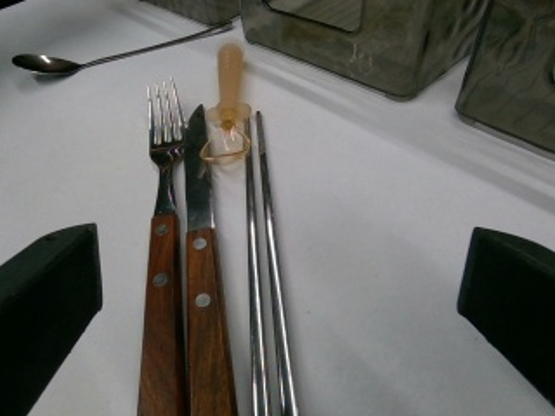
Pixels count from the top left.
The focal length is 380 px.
Question: For my depth test, please say which of point 437,262 and the knife @ 196,182 is the farther object.
Answer: That would be the knife @ 196,182.

Question: Tell me how much more distant point 7,167 is than point 448,344. A rough figure will do.
Answer: Around 0.09 m deeper.

Question: Please report the distance between the lens and the wooden-handled fork @ 163,156. A rough figure will do.
Answer: Depth: 0.21 m.

Question: Is point 545,160 farther from the camera than point 240,304, or is it the other way around?
Answer: Looks like point 545,160.

